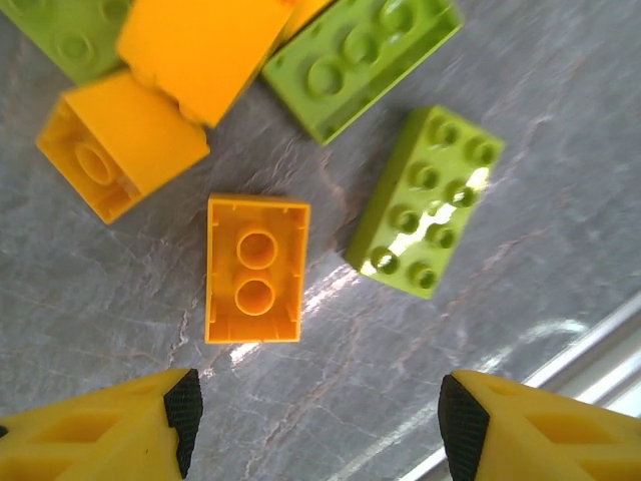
**If a vertical crop line were drawn between the green eight-stud brick at (426, 200) and the upside-down orange brick at (254, 270), which side, left or right, should you keep to retain the green eight-stud brick at (426, 200)?**
right

**If the picture were reflected across its vertical centre line, is the upside-down orange brick at (254, 270) then to the left or right of the green eight-stud brick at (426, 200)?**
right

